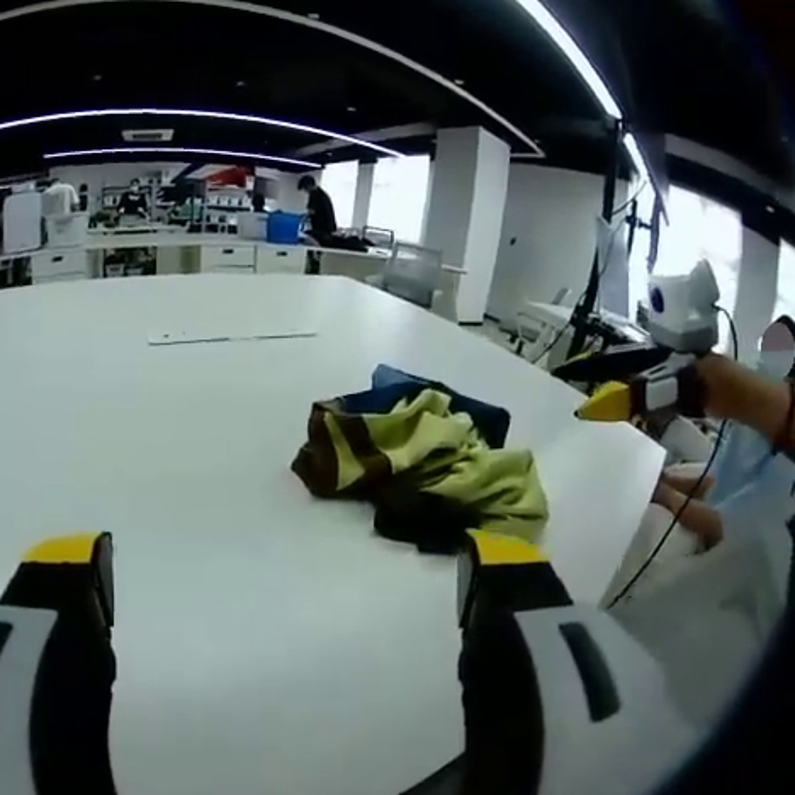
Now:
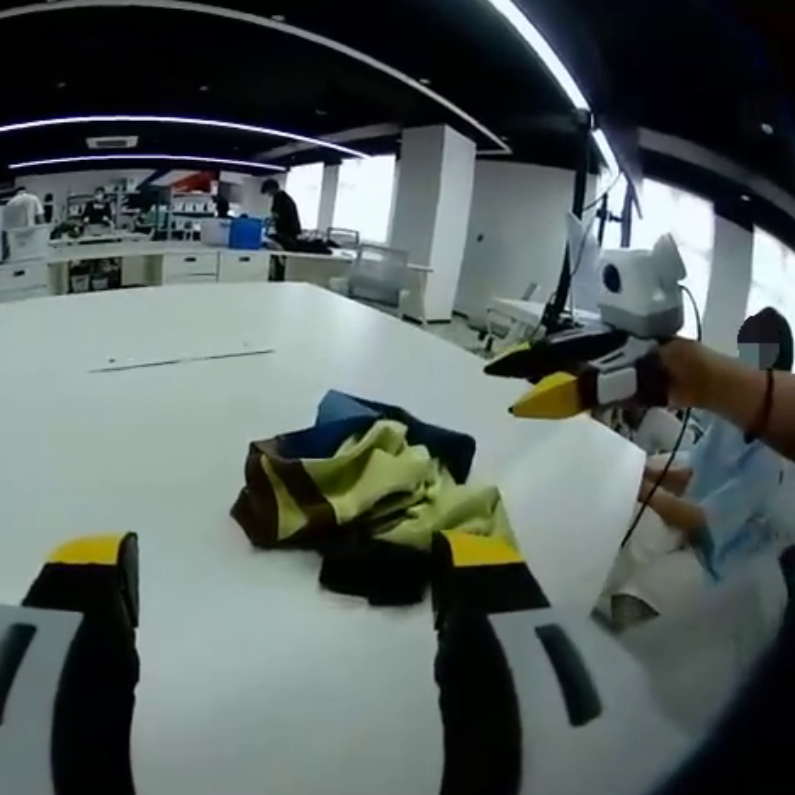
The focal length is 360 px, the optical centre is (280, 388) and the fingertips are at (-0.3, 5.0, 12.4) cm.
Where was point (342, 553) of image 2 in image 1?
[394, 505]
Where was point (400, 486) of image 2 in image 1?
[446, 443]
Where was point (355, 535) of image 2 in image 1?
[407, 486]
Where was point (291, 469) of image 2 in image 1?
[352, 424]
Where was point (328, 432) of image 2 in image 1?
[383, 395]
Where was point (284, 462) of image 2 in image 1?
[347, 417]
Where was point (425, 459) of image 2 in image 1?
[468, 423]
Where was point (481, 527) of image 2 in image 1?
[517, 484]
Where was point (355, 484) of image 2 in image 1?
[408, 440]
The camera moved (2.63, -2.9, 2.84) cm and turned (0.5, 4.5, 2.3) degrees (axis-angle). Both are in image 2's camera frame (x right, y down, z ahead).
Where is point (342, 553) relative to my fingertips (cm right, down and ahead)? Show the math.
Match in image 1: (394, 505)
Lens distortion: too large to triangulate
Estimated depth ~ 23.1 cm
Right of the camera ~ 4.3 cm
Down from the camera ~ 11.6 cm
From the fingertips = (right, down, depth) - fingertips = (4.3, 11.6, 23.1) - (-0.3, 5.0, 12.4) = (4.6, 6.6, 10.7) cm
Would the fingertips close on that exact spot? no
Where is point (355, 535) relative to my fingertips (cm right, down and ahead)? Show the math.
Match in image 1: (407, 486)
Lens distortion: too large to triangulate
Estimated depth ~ 23.5 cm
Right of the camera ~ 5.3 cm
Down from the camera ~ 10.4 cm
From the fingertips = (right, down, depth) - fingertips = (5.3, 10.4, 23.5) - (-0.3, 5.0, 12.4) = (5.6, 5.4, 11.1) cm
Would the fingertips close on that exact spot? no
